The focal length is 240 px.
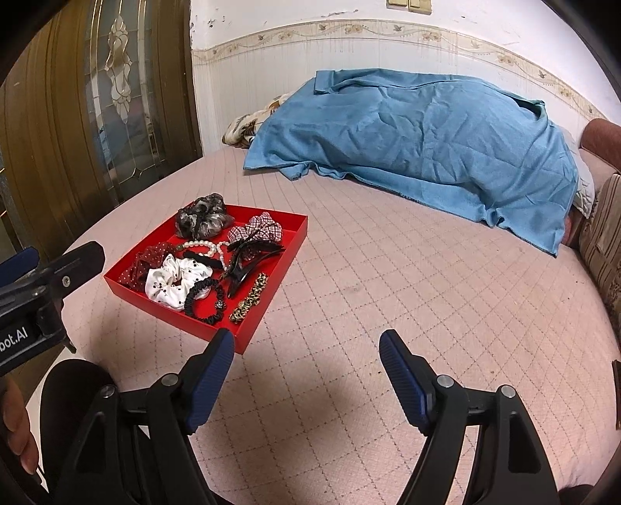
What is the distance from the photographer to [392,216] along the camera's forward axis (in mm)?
442

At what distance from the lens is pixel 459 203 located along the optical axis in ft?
1.59

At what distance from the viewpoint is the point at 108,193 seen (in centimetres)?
71.7

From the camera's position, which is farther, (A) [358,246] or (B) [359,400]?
(A) [358,246]

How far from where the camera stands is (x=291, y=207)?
1.527 ft

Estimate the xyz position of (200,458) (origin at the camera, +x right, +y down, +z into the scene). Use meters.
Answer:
(-0.092, 0.165, 0.142)

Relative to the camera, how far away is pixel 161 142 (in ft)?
2.90

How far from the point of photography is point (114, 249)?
359 millimetres

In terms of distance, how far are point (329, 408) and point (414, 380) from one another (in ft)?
0.47

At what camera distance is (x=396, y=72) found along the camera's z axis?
0.60m

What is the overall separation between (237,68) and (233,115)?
0.869ft

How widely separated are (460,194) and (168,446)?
2.164ft

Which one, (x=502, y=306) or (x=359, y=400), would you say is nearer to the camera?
(x=359, y=400)

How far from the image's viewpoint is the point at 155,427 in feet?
0.16

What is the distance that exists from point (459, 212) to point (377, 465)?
1.763ft

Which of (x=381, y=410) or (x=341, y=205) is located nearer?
(x=381, y=410)

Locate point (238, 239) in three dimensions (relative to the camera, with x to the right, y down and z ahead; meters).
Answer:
(-0.094, -0.040, 0.319)

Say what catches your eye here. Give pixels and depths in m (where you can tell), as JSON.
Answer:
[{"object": "white dotted scrunchie", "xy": [175, 282], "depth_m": 0.272}, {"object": "red tray", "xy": [272, 289], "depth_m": 0.277}, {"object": "pearl bracelet", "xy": [203, 243]}, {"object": "striped cushion", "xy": [602, 237]}, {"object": "plaid scrunchie", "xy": [258, 227], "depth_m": 0.343}, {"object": "grey scrunchie", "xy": [202, 222], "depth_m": 0.354}]
